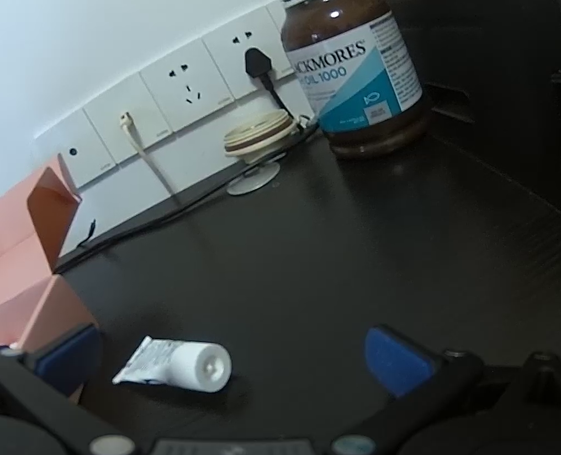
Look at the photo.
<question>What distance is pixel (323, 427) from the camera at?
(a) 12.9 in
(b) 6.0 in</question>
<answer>b</answer>
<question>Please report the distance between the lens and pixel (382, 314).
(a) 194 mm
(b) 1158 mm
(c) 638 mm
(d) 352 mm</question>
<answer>a</answer>
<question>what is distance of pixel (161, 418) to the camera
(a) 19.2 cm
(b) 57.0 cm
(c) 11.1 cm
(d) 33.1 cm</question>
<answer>a</answer>
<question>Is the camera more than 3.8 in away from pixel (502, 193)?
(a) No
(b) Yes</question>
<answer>b</answer>
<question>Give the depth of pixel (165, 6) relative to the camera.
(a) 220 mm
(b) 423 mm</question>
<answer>b</answer>
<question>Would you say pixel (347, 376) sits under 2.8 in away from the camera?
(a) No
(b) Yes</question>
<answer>a</answer>
